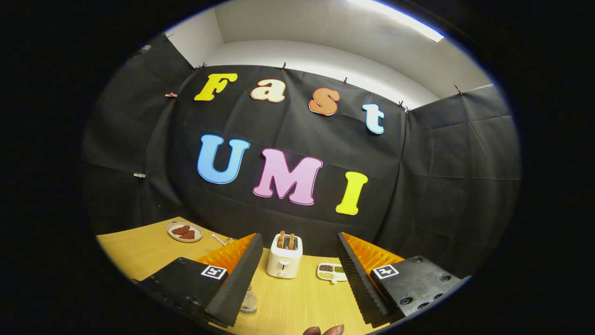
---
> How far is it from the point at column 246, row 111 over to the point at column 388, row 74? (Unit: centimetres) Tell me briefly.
It's about 152.6 cm.
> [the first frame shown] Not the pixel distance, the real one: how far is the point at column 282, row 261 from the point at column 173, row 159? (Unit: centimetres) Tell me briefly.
Estimated: 97.0 cm.
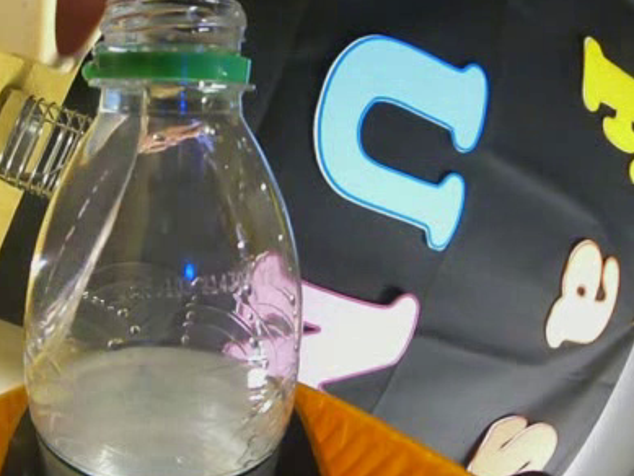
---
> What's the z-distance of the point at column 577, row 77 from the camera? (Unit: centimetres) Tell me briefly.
Approximately 98.8 cm.
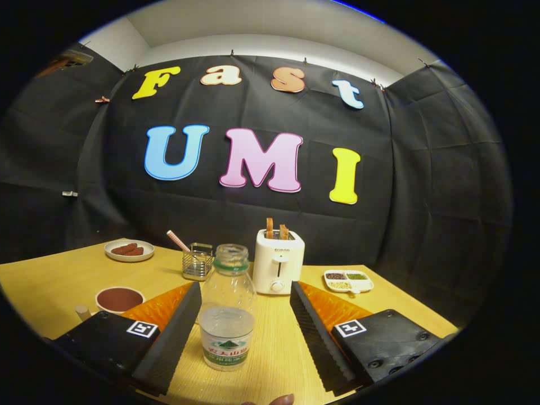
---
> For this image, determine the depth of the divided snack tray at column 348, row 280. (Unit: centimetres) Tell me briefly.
Depth: 50.4 cm.
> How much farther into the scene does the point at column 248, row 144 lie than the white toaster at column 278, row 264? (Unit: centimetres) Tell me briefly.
The point at column 248, row 144 sits 34.2 cm further back.
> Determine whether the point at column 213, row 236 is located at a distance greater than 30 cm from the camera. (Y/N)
Y
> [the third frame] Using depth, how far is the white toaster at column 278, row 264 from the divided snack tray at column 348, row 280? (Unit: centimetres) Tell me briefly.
Approximately 27.5 cm.
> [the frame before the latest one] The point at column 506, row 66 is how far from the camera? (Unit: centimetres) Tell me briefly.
Estimated at 89.3 cm.
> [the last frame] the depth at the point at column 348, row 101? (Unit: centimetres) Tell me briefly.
Roughly 85.2 cm from the viewpoint.
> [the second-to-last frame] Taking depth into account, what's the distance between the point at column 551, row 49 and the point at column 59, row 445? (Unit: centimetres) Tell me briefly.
Estimated: 111.6 cm.
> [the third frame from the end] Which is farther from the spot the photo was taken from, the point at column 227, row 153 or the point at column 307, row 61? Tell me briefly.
I think the point at column 307, row 61.
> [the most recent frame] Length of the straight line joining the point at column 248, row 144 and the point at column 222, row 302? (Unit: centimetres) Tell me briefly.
It's about 73.1 cm.
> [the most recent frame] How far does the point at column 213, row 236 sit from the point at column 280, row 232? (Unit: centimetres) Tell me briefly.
My estimate is 33.6 cm.
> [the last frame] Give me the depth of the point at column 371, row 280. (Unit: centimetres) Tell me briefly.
Maybe 51.6 cm.
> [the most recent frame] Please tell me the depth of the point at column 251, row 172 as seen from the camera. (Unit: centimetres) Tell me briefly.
Close to 75.1 cm.
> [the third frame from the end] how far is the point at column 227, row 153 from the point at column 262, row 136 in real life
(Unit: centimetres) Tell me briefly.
It comes to 23.7 cm.
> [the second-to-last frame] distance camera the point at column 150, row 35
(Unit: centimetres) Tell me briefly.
8.9 cm from the camera.
